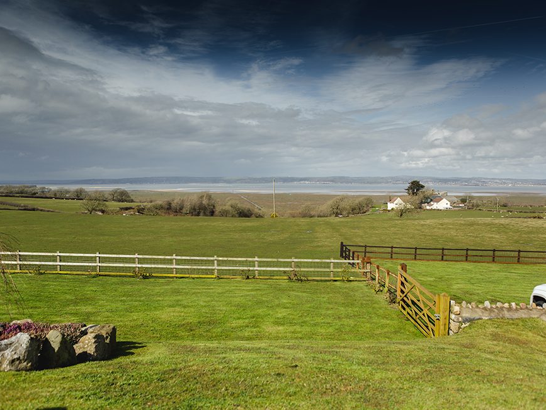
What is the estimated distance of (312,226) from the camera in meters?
45.1

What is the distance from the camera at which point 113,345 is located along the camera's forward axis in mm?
6741

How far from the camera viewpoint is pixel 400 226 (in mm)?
44036

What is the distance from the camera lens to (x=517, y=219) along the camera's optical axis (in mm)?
45265

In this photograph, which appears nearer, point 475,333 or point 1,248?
point 1,248

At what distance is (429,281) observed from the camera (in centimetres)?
1632

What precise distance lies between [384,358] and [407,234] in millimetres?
34552

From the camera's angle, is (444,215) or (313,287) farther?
(444,215)

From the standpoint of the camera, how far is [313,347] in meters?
7.77

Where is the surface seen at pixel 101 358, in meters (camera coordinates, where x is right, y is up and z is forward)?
(-3.40, -3.04, 6.26)

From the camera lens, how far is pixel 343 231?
134 ft

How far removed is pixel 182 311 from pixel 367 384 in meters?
7.63

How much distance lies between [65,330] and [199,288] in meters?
8.55

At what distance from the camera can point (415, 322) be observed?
1117 cm

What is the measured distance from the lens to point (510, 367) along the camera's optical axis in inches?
245

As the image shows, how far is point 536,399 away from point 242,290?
1144 cm

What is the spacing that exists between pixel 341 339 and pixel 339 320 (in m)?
1.64

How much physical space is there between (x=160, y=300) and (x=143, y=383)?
26.2ft

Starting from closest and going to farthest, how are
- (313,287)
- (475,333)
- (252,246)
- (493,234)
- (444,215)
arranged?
(475,333) → (313,287) → (252,246) → (493,234) → (444,215)

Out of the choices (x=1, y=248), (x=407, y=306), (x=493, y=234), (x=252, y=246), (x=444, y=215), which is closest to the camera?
(x=1, y=248)

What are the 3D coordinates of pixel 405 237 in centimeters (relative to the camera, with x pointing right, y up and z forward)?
(1555, -383, 3671)

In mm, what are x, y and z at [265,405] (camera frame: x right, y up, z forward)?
(-109, -2960, 4643)
